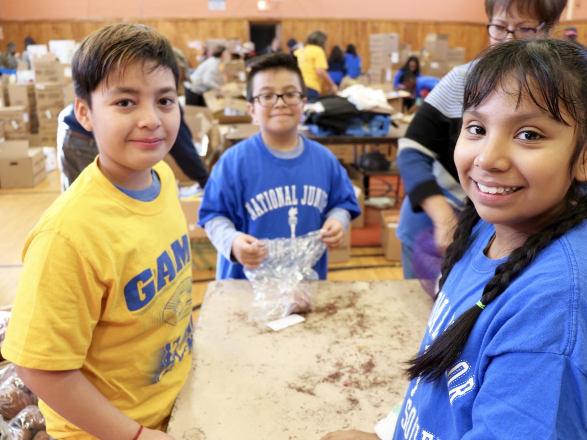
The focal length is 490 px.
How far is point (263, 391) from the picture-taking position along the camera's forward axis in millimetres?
1216

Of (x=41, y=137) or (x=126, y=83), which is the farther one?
(x=41, y=137)

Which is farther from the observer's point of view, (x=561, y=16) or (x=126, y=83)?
(x=561, y=16)

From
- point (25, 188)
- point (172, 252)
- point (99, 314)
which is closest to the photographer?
point (99, 314)

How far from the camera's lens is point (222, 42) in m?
10.7

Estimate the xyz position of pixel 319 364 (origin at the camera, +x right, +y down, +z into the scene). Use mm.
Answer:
(70, 388, 1319)

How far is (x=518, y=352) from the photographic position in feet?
1.93

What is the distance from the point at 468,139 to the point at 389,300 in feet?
3.31

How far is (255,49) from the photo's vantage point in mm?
13825

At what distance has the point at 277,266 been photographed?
1.69 meters

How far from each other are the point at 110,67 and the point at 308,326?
2.95ft

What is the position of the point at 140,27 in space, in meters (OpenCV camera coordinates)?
(-0.38, -0.47, 1.22)

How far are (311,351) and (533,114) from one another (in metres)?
0.93

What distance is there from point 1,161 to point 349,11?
10211 millimetres

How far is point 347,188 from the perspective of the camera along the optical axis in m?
2.08

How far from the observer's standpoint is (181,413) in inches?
45.0

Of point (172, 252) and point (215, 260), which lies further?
point (215, 260)

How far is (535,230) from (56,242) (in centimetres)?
83

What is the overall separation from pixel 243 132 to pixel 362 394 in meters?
3.59

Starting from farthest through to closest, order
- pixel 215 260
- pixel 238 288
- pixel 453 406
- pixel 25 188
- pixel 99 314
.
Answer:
pixel 25 188
pixel 215 260
pixel 238 288
pixel 99 314
pixel 453 406

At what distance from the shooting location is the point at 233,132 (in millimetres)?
4569

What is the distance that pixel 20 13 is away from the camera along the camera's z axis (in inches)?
502

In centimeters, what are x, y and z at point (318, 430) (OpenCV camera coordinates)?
(6, 47, 109)
